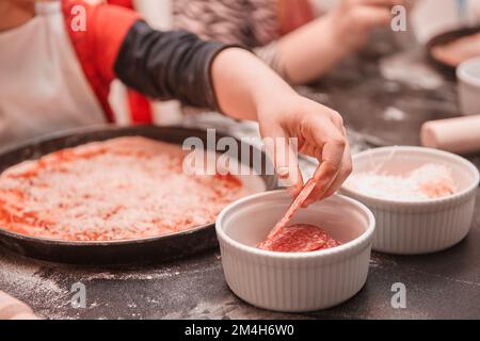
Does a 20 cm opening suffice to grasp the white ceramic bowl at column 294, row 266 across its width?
yes
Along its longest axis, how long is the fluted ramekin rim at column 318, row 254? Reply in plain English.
It comes to about 10.2 cm.
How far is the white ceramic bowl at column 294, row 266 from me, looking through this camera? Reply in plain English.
Close to 65.9 cm.
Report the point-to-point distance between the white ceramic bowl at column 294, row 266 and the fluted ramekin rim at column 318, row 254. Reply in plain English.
About 1.7 cm.
